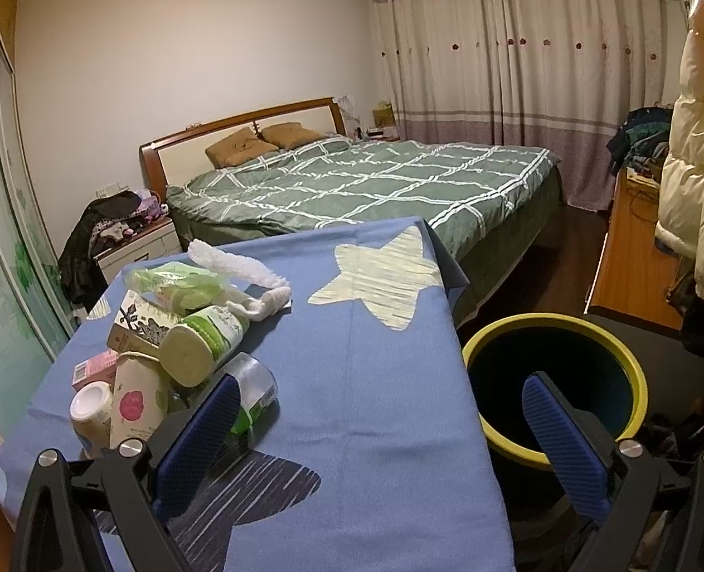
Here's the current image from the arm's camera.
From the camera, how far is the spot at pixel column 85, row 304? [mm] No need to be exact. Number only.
1666
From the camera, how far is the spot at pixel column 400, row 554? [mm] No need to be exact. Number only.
166
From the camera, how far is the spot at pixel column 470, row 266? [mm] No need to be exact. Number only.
1073
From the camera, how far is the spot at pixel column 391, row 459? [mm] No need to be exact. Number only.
232
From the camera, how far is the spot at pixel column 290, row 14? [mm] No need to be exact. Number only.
2344
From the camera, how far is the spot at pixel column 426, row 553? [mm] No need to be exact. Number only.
163
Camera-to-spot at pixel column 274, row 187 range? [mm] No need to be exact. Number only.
1809
